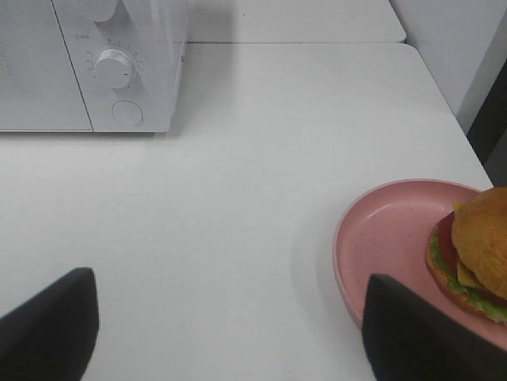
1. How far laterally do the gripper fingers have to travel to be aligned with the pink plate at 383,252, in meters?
My estimate is 0.145 meters right.
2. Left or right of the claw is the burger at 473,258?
My answer: right.
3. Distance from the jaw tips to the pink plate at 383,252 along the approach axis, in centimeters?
It's 25.0 centimeters.
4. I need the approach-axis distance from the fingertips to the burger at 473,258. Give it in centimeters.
18.7 centimeters or so.
